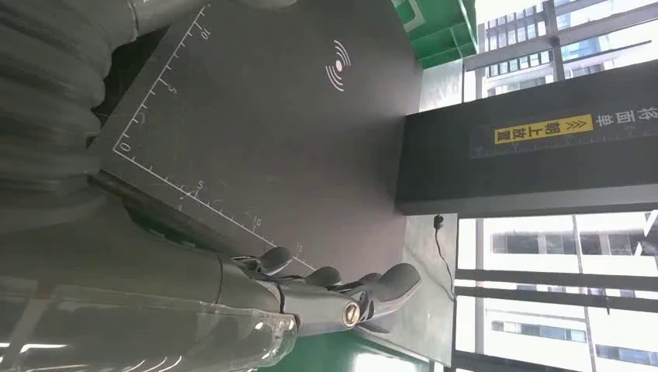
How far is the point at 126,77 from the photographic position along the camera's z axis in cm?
17.2

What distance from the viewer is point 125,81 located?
171 millimetres

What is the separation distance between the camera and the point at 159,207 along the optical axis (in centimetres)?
18.2

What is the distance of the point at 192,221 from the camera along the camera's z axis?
197 millimetres

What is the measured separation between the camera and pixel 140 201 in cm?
17.4

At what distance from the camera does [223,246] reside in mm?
216

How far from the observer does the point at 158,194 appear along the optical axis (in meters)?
0.18

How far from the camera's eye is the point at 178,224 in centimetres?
19.4

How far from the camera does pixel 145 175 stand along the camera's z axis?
0.570 feet
